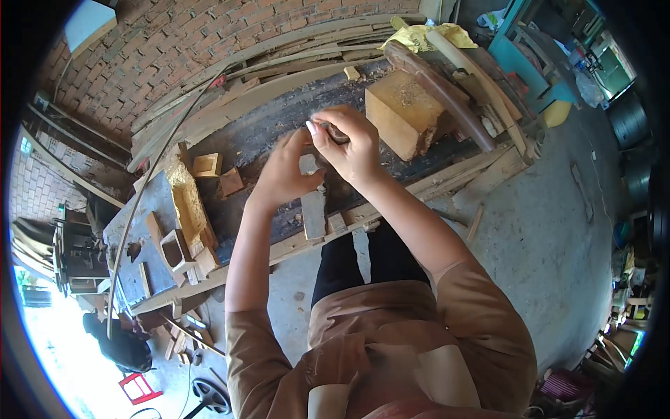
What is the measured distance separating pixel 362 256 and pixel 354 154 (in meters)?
0.973

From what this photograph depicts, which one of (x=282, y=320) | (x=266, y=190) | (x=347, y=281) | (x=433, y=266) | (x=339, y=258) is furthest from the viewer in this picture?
(x=282, y=320)

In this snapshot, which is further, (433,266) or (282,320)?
(282,320)

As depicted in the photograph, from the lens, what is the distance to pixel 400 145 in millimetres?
457

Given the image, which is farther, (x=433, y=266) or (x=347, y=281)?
(x=347, y=281)

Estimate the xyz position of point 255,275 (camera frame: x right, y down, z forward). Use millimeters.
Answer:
(-121, 97, 291)

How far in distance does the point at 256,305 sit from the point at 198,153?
523 millimetres

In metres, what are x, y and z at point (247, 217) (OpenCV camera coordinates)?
(-0.128, 0.011, 0.287)

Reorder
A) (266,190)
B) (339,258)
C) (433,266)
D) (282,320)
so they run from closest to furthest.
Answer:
1. (266,190)
2. (433,266)
3. (339,258)
4. (282,320)

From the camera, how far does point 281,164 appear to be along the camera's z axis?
0.904ft

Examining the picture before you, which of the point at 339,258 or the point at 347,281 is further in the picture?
the point at 339,258

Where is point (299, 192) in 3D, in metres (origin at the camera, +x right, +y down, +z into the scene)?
(-0.052, -0.024, 0.293)

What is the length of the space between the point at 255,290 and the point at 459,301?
0.293 metres

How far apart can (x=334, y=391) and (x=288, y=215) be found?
0.402m

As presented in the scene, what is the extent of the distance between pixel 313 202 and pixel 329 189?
45mm

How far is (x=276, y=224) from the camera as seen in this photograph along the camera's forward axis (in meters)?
0.503

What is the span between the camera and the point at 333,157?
0.239m

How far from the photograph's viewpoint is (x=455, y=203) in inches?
44.96

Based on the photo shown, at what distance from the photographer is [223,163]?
547mm

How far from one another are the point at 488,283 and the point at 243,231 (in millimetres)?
356

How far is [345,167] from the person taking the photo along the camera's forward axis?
0.807ft

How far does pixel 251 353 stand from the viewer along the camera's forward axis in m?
0.221

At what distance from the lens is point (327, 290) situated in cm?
56.3
